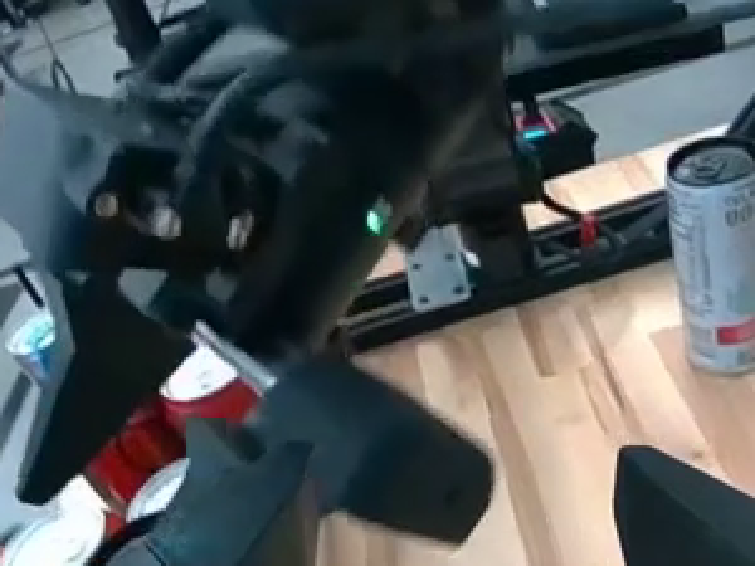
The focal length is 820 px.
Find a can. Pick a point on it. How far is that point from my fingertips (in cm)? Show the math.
Where the fingertips would meet: at (470, 477), depth ≈ 11.0 cm
Can: at (715, 167), depth ≈ 48.1 cm
Ahead = object depth - fingertip depth = 48.1 - 11.0 = 37.1 cm
Right of the fingertips ≈ 18.0 cm
Down from the fingertips ≈ -11.8 cm
Total distance = sqrt(ahead^2 + right^2 + down^2) = sqrt(37.1^2 + 18.0^2 + (-11.8)^2) = 42.9 cm
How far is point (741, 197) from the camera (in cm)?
46.8
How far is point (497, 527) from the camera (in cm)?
52.0
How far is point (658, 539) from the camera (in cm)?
9.1
